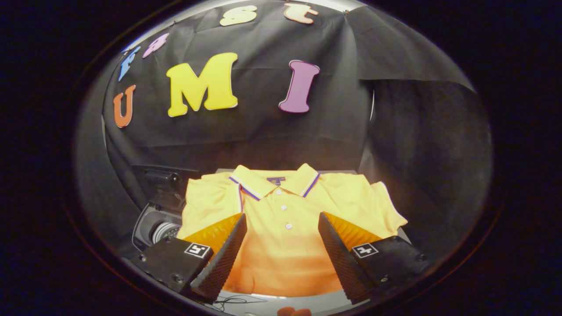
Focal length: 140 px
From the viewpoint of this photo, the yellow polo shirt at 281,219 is 7 in away.
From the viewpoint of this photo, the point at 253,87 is 20 in away.
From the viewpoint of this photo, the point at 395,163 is 17 in away.
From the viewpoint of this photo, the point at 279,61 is 17 in away.
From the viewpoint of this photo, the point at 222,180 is 10 in away.
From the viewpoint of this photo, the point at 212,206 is 7 in away.
